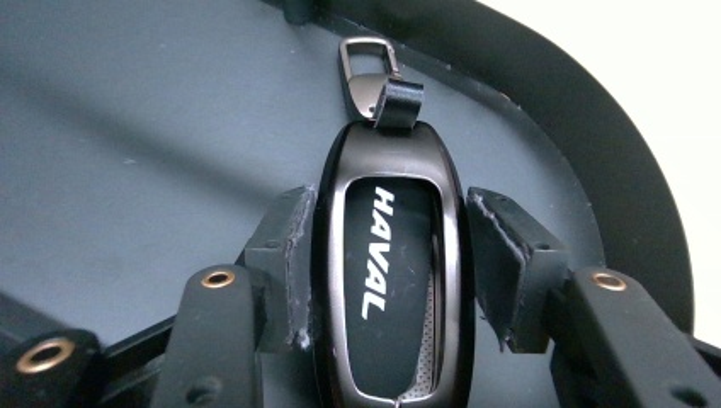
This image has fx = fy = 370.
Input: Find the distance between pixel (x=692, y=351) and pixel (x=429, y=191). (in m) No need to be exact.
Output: Best guess: 0.06 m.
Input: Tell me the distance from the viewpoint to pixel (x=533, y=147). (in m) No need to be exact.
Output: That's 0.14 m.
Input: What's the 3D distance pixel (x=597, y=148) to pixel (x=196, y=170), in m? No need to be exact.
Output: Around 0.14 m, point to point.
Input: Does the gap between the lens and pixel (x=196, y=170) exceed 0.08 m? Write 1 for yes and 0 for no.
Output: 1
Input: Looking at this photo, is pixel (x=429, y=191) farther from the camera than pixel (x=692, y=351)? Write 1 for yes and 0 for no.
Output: 1
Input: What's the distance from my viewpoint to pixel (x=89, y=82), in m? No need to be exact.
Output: Approximately 0.13 m.
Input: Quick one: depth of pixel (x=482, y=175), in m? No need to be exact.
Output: Roughly 0.14 m from the viewpoint.
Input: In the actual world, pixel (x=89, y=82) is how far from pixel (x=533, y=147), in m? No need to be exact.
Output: About 0.17 m, straight-line.
